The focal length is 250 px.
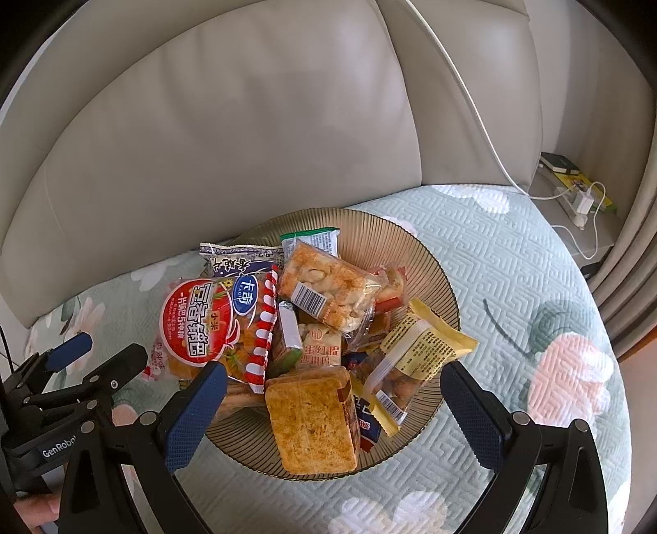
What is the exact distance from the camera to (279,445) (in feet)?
0.47

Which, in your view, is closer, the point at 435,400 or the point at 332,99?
the point at 435,400

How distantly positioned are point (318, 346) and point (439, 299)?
0.11 meters

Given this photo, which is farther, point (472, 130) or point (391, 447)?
point (472, 130)

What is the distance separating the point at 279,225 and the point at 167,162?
0.577ft

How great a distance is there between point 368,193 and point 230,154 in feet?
0.63

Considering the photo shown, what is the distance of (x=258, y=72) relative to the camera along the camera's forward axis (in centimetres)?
20.4

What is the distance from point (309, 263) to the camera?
0.698 ft

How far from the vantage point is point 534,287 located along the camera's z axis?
243mm

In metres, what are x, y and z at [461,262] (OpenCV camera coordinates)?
(0.161, -0.029, 0.282)

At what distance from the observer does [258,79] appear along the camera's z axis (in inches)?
8.26

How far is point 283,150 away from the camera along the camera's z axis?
27.5cm

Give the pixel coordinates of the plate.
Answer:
(427, 255)

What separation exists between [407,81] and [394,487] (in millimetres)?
461

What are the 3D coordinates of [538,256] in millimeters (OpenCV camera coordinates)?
(284, -41, 259)

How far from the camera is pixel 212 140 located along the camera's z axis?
24.7 cm

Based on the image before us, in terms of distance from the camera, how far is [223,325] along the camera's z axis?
176 mm

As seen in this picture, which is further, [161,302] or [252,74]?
[161,302]
